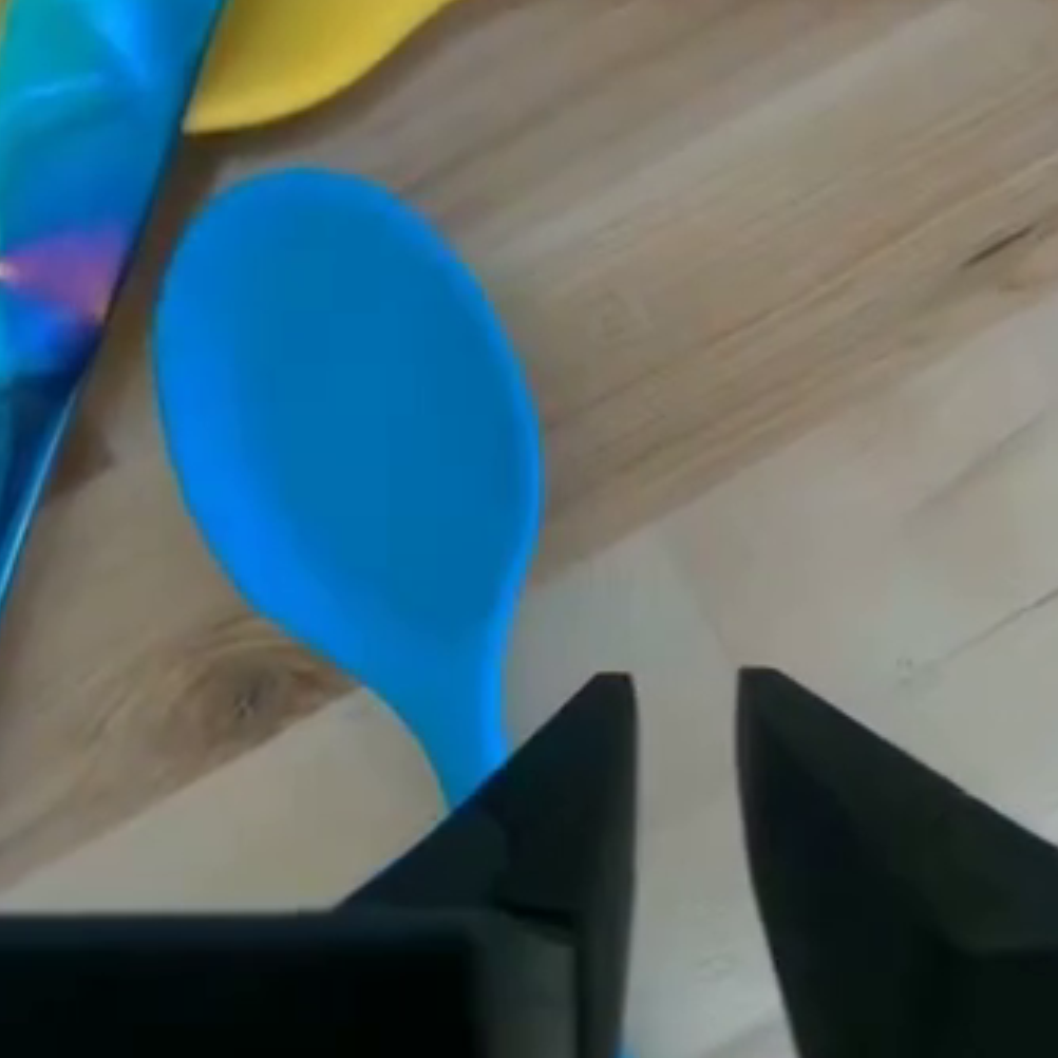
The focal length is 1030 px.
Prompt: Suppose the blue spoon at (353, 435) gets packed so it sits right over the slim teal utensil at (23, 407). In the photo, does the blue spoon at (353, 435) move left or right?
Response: Left.

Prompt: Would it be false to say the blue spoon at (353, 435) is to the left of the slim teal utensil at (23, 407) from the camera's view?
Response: Yes.

